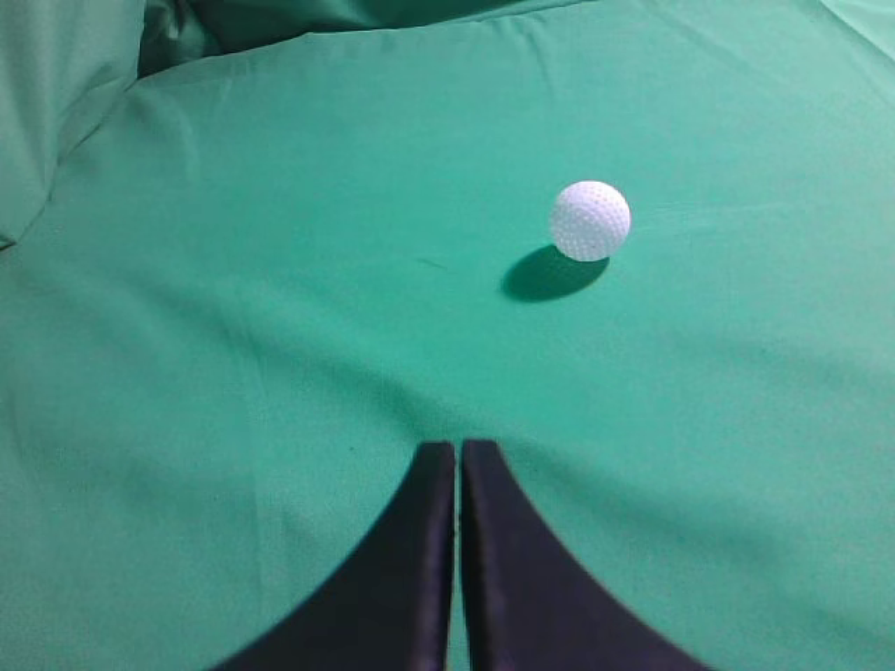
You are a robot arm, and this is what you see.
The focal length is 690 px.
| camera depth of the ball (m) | 0.32 |
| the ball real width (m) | 0.04 |
